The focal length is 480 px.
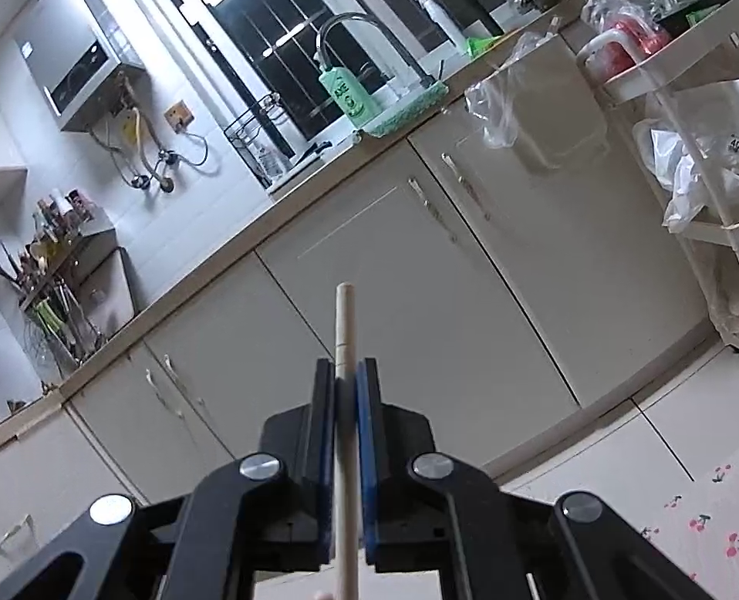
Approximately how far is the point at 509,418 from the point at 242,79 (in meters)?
1.36

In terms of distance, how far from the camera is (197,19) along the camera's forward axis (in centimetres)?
145.0

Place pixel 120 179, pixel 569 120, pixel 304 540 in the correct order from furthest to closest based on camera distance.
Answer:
pixel 120 179, pixel 569 120, pixel 304 540

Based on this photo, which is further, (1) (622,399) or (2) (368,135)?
(1) (622,399)

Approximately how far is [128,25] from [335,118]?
87.4 cm

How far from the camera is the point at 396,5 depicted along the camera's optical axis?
1357 mm

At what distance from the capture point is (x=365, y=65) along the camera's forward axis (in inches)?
56.81

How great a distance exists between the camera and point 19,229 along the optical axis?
158.3cm

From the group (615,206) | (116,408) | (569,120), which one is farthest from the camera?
(116,408)

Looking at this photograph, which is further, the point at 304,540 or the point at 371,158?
the point at 371,158

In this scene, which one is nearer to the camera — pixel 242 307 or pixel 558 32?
pixel 558 32

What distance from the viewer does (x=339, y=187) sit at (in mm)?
883

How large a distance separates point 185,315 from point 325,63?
0.90m

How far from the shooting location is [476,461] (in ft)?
3.34

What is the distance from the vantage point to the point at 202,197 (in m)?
1.49

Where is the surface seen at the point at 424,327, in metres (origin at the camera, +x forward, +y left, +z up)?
(0.935, -0.109, -0.054)

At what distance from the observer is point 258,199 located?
1475mm

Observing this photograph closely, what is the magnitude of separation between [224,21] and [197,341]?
1.19m

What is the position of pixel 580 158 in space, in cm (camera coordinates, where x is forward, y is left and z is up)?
(70.8, -35.2, 22.7)

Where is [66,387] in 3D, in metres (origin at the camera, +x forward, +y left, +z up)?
(1.106, 0.828, -0.260)

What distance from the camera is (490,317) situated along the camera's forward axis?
0.91 metres

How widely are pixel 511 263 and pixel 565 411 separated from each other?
36.3cm

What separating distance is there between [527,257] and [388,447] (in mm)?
834
